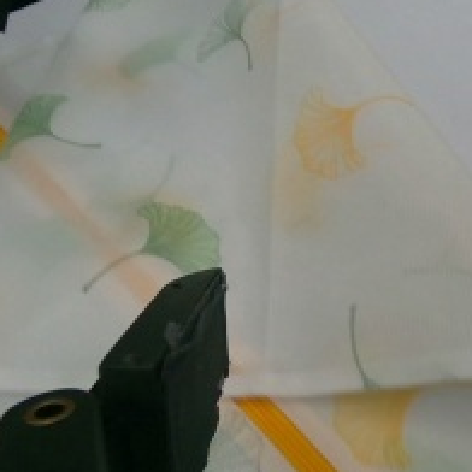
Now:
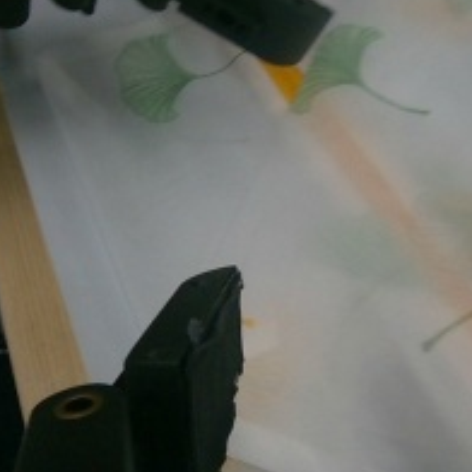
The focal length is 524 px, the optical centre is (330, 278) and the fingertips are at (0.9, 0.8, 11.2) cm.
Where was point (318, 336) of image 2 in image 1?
[10, 299]
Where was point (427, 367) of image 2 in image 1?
[87, 303]
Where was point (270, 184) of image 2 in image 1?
out of view
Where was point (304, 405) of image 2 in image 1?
out of view
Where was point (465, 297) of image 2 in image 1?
[114, 253]
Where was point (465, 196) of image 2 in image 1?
[121, 193]
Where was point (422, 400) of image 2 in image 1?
[82, 323]
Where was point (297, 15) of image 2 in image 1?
out of view
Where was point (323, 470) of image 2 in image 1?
[7, 380]
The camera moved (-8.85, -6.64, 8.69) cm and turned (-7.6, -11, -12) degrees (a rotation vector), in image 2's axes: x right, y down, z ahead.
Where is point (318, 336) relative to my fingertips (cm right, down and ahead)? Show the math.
Match in image 1: (10, 299)
Lens distortion: small
Corrected for the turn = (10, 299) rotated by (7.6, 11, 12) degrees = (141, 179)
Shift in x = 141 - 318 = -177 px
Pixels from centre = 141 - 330 = -189 px
Depth = (focal length * move right - pixels from centre * move ahead) / shift = (524 * (-8.85) - (-189) * 8.69) / (-177) = (-4637.4 - (-1642.41)) / (-177) = -2994.99 / (-177) = 16.9 cm
Right of the camera = (x - centre x) * depth / focal length = (318 - 330) * 16.9 / 524 = -0.4 cm
Down from the camera = (y - centre y) * depth / focal length = (336 - 278) * 16.9 / 524 = 1.9 cm
Offset = (right, down, depth) - fingertips = (-0.4, 1.9, 16.9) - (0.9, 0.8, 11.2) = (-1.3, 1.1, 5.7) cm
Between the fingers? no
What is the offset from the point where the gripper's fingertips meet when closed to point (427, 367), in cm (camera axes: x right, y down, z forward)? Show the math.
Match in image 1: (87, 303)
Lens distortion: small
Corrected for the turn = (87, 303) rotated by (7.6, 11, 12) degrees = (206, 196)
Shift in x = 206 - 427 = -221 px
Pixels from centre = 206 - 330 = -124 px
Depth = (focal length * move right - pixels from centre * move ahead) / shift = (524 * (-8.85) - (-124) * 8.69) / (-221) = (-4637.4 - (-1077.56)) / (-221) = -3559.84 / (-221) = 16.1 cm
Right of the camera = (x - centre x) * depth / focal length = (427 - 330) * 16.1 / 524 = 3.0 cm
Down from the camera = (y - centre y) * depth / focal length = (367 - 278) * 16.1 / 524 = 2.7 cm
Offset = (right, down, depth) - fingertips = (3.0, 2.7, 16.1) - (0.9, 0.8, 11.2) = (2.1, 1.9, 4.9) cm
Between the fingers? no
